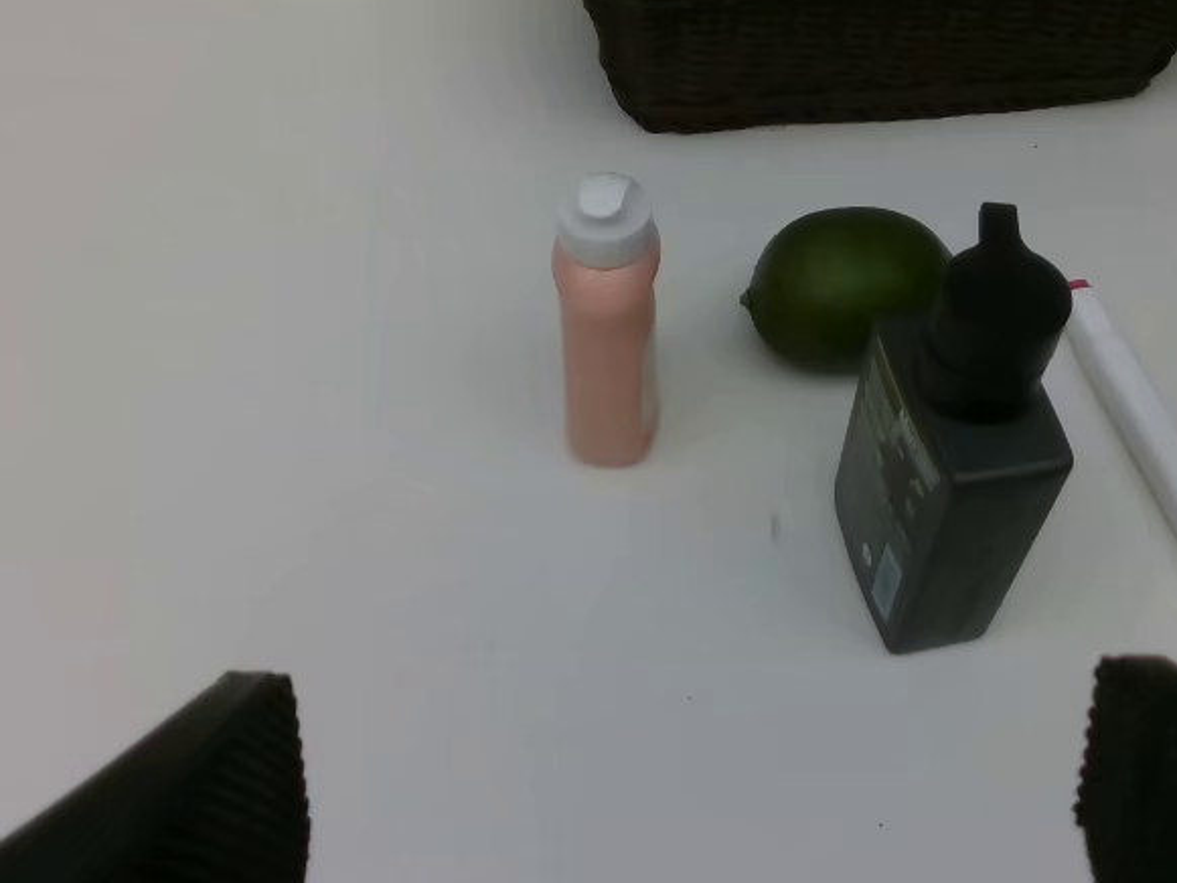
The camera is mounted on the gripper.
The location of the deep dark basket located at x=736, y=17: how do I move the green fruit located at x=843, y=266 there, using the camera's left/right, up/down and forward/back? Measure in cm. Roughly is fine. left by 3 cm; up by 10 cm; forward by 5 cm
Looking at this image, is the pink bottle located at x=604, y=250 placed to the right or the left of the green fruit located at x=843, y=266? left
Direction in the image for moving the pink bottle located at x=604, y=250 to the deep dark basket located at x=736, y=17? Answer up or down. up
